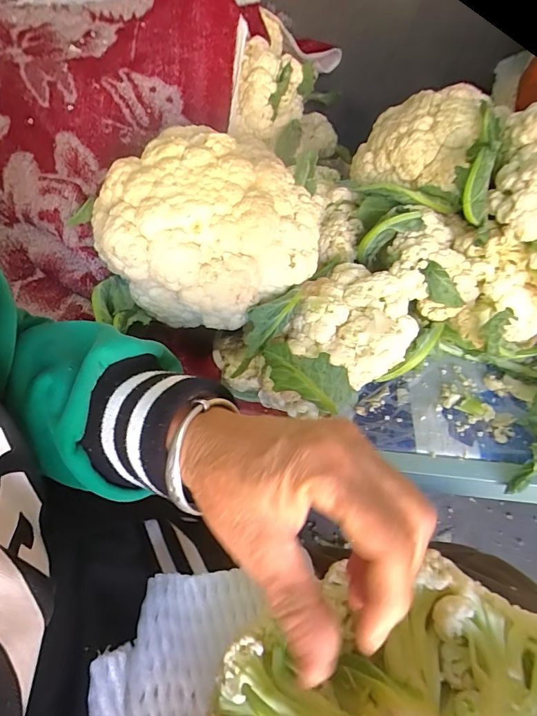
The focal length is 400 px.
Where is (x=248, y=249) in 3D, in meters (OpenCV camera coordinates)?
(-0.016, -0.084, 0.313)

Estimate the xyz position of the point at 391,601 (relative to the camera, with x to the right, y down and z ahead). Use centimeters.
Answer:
(4.3, 8.6, 14.2)

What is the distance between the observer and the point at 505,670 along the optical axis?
171mm

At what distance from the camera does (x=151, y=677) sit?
214 millimetres

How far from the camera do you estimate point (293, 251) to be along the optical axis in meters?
0.336

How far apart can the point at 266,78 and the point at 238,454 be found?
1.465 ft

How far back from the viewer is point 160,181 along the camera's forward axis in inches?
11.92

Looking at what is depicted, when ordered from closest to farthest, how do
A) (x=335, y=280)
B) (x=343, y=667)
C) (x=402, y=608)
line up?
(x=402, y=608)
(x=343, y=667)
(x=335, y=280)

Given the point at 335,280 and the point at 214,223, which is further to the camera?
the point at 335,280

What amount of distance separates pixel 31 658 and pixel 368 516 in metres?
0.136

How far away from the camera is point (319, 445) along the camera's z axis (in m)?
0.159

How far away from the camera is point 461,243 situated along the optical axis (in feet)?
1.276

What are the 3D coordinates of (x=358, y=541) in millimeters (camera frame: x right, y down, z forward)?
(32, 66, 145)

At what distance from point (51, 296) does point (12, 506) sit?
0.243 m

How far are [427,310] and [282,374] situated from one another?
16.5 cm

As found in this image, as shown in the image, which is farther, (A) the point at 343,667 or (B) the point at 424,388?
(B) the point at 424,388

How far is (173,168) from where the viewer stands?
0.305 meters

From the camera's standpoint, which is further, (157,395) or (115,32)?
(115,32)

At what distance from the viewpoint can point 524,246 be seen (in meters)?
0.349

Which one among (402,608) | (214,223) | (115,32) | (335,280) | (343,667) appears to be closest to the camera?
(402,608)

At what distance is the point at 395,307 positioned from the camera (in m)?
0.352

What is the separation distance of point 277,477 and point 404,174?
0.380m

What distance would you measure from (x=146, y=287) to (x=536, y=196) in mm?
324
